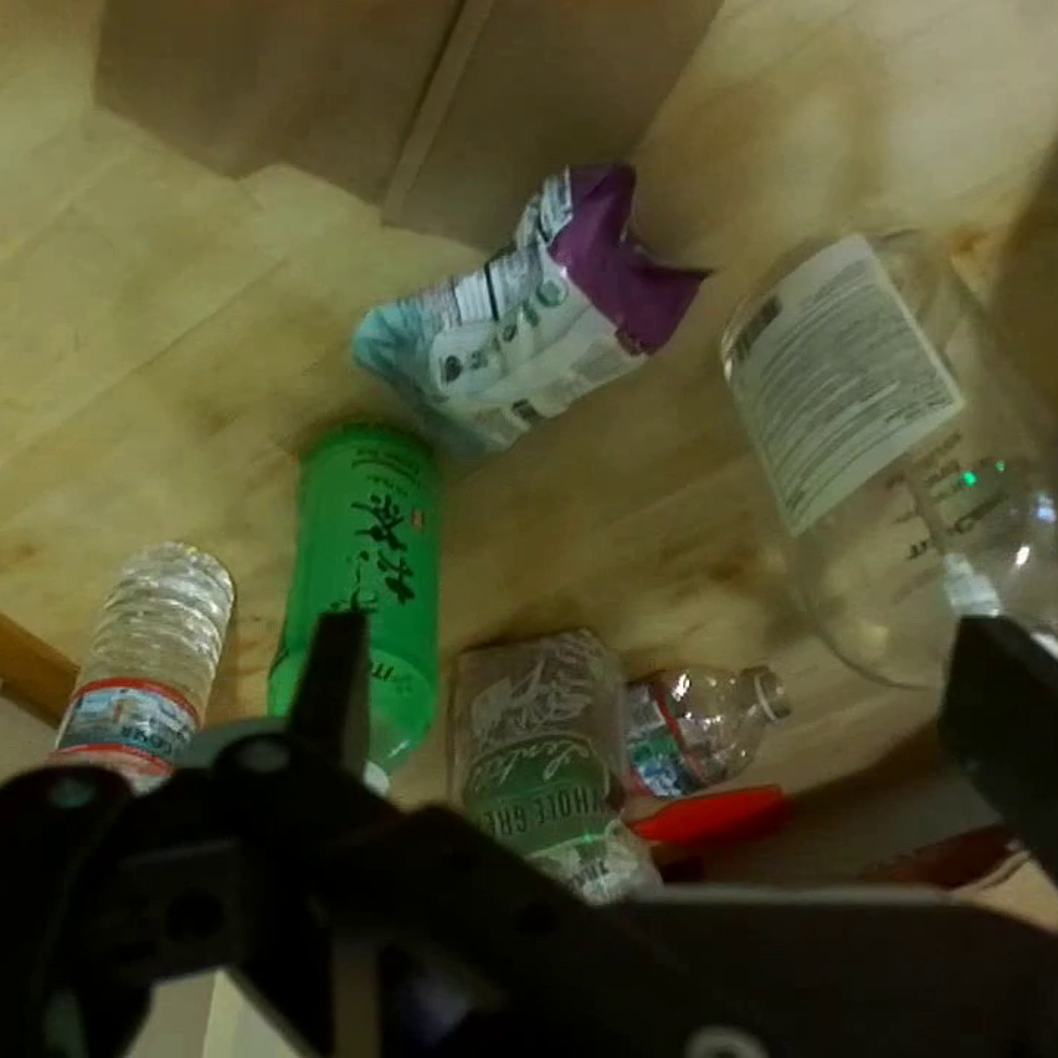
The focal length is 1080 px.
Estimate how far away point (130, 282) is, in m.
0.46
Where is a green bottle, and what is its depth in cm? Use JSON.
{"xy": [366, 468], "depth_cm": 46.9}
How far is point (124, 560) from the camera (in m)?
0.56
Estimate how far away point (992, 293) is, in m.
0.46
